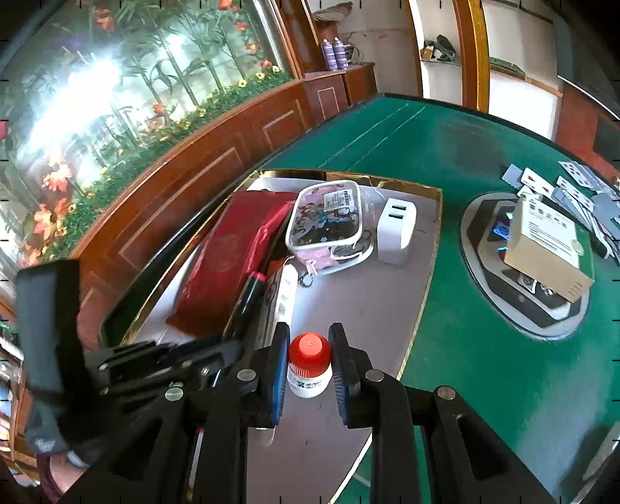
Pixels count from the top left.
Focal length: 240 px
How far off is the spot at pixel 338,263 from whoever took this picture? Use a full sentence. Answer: The distance between the lens and the spot at pixel 338,263 is 0.190 m.
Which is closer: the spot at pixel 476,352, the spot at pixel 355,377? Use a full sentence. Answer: Between the spot at pixel 355,377 and the spot at pixel 476,352, the nearer to the camera turns out to be the spot at pixel 355,377.
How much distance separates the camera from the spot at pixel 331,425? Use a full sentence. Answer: The spot at pixel 331,425 has a depth from the camera of 0.140 m.
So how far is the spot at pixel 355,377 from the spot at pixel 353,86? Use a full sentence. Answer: Going straight from the spot at pixel 355,377 to the spot at pixel 353,86 covers 1.554 m.
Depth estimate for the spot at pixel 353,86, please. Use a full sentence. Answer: Looking through the camera, the spot at pixel 353,86 is about 1.108 m away.
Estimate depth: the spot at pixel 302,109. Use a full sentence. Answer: The distance between the lens and the spot at pixel 302,109 is 1.122 m.
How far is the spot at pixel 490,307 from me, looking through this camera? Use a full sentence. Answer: From the lens, the spot at pixel 490,307 is about 0.157 m away.
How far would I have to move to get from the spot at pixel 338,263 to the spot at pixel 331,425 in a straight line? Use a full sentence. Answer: The spot at pixel 338,263 and the spot at pixel 331,425 sit about 0.124 m from each other.
